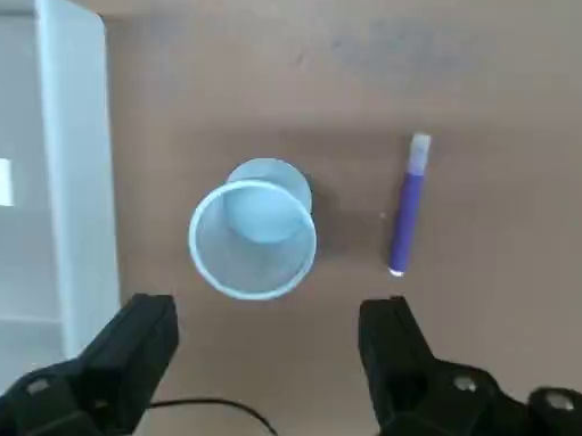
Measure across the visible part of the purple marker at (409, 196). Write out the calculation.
Physical size ≈ 13.2 cm
Edges: (395, 276), (421, 134)
Size in the image = √((421 − 395)² + (276 − 134)²) = 144 px
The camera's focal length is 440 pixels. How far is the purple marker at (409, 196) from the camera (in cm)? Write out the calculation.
Distance = focal length × physical size / size in the image = 440 × 13.2 / 144 = 40.3 cm
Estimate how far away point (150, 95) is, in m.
0.386
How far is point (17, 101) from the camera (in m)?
0.390
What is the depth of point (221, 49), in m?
0.376
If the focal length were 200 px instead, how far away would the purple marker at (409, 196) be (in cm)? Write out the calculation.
Distance = focal length × physical size / size in the image = 200 × 13.2 / 144 = 18.3 cm
